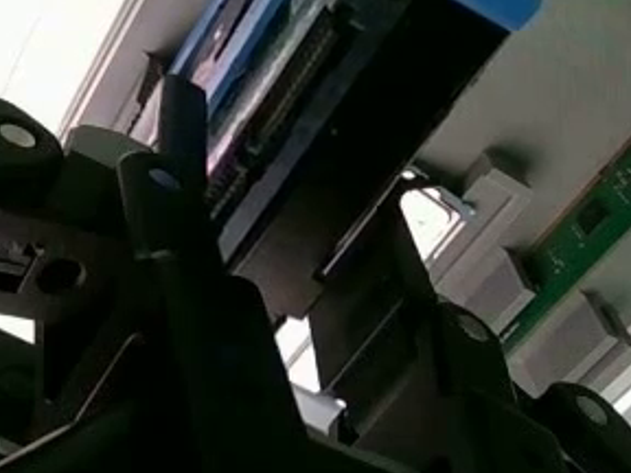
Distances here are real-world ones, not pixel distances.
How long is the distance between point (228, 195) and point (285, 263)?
0.048 ft

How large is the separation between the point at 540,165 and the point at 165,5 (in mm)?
130

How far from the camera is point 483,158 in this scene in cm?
28.5

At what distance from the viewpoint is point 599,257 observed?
10.95 inches

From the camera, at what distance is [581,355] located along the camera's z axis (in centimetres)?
30.6

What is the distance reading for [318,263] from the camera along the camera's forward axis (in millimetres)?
139

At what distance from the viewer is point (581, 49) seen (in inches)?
10.70

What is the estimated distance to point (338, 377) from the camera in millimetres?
134

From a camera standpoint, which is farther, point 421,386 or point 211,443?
point 421,386

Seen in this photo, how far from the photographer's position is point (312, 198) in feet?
0.42

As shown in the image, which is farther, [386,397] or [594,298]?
[594,298]

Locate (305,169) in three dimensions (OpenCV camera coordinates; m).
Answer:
(-0.002, -0.010, 0.125)

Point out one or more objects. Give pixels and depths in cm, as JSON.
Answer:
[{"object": "fixture", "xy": [366, 1], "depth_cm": 11.6}, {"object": "disk", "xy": [345, 44], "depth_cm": 11.7}]

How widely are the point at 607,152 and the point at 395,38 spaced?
19.3cm

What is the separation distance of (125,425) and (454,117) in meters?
0.22

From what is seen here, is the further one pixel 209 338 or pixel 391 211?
pixel 391 211

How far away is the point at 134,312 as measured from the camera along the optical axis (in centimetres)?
9.6

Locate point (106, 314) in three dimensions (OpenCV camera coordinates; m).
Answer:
(-0.026, 0.010, 0.107)
